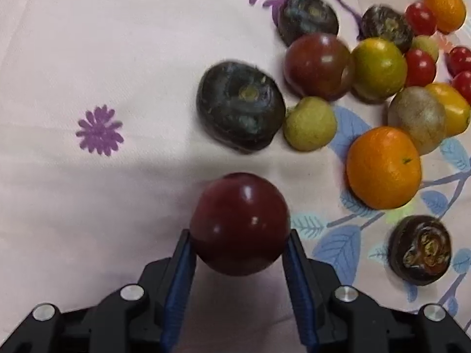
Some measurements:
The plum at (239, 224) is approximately 3.3 cm in width.
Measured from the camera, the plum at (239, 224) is 9.4 cm away.
